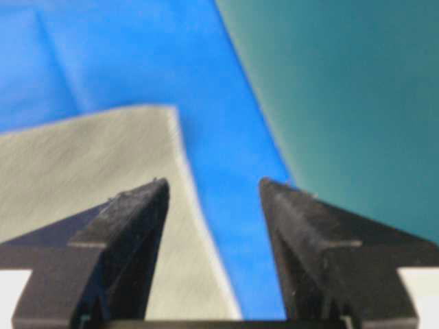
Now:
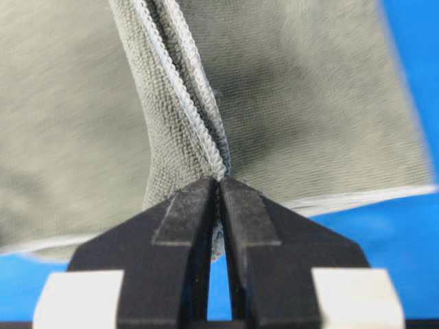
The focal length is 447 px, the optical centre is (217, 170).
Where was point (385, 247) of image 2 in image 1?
out of view
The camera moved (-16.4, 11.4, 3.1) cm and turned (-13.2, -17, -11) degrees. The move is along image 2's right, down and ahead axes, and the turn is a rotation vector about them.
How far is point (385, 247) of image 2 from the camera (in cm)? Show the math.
Match in image 1: out of view, so can't triangulate
Depth by eye ≈ 25.8 cm
